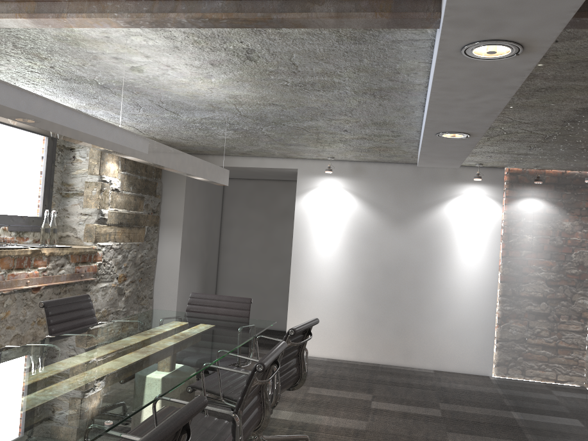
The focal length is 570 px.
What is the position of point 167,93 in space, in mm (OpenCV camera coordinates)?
(-794, -801, 3578)

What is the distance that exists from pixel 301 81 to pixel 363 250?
329 centimetres

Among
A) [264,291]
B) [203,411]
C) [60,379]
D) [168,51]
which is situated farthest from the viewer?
[264,291]

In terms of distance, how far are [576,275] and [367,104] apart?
1.57m

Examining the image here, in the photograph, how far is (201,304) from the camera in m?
4.14

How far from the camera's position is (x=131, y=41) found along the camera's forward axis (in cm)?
260

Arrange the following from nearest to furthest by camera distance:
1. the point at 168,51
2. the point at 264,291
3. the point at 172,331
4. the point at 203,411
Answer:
1. the point at 168,51
2. the point at 172,331
3. the point at 203,411
4. the point at 264,291

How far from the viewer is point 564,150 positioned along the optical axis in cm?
363

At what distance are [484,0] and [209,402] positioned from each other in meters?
3.18

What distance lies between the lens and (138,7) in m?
2.09

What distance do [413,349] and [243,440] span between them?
401 centimetres

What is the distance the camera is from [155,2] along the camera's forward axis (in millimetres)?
2074

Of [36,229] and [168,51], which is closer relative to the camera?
[168,51]

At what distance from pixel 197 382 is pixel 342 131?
2.27 meters

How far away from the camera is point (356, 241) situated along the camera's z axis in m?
6.13

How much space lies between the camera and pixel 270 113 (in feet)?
13.0

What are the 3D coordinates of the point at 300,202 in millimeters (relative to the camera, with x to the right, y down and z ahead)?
(71, -194, 6259)

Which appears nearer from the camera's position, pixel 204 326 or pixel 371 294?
pixel 204 326

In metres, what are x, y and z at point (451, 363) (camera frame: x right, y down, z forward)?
(1.63, 1.49, 5.90)

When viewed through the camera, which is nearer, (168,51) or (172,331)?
(168,51)

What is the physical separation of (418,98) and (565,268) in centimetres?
138

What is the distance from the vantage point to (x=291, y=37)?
2.39 metres

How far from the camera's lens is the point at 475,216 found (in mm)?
5900
